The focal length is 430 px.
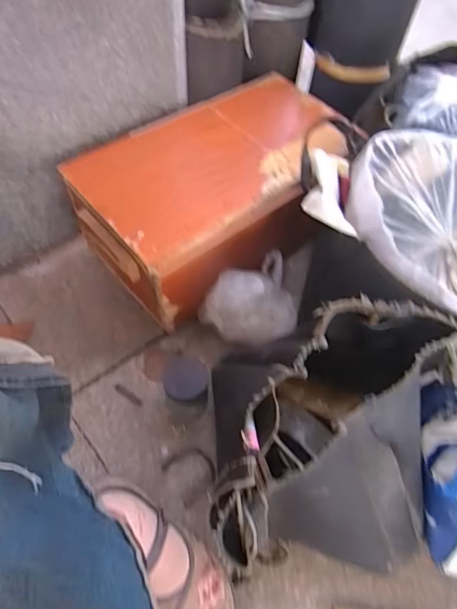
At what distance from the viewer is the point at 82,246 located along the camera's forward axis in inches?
31.63

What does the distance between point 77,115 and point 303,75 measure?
699 millimetres

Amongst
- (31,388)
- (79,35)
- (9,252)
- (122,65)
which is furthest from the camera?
(9,252)

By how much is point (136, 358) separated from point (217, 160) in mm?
343

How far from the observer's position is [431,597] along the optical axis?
54.3cm

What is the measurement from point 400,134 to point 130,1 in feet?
1.376

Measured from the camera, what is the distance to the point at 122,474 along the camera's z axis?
0.604m

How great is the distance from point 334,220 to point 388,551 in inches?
15.98

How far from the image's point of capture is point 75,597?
0.783 feet

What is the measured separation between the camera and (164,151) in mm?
684

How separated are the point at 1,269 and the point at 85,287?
150 millimetres

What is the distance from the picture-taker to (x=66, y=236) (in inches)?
31.94

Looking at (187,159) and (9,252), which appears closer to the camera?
(187,159)

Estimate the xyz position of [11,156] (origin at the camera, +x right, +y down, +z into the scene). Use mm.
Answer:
(-318, -219, 641)

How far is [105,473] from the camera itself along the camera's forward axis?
0.604 meters

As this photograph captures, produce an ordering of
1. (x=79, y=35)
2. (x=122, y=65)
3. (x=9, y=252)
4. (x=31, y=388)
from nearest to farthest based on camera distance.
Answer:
(x=31, y=388)
(x=79, y=35)
(x=122, y=65)
(x=9, y=252)

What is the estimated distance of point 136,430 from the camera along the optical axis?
64.0 cm

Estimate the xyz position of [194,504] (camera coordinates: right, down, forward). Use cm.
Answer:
(-4.6, 26.9, 58.7)

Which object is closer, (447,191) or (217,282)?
(447,191)

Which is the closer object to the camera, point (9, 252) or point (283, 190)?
point (283, 190)

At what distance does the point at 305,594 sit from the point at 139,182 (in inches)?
23.60

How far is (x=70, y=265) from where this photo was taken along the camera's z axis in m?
0.778

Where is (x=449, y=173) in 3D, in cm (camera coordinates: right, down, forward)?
(26.5, -15.8, 50.3)
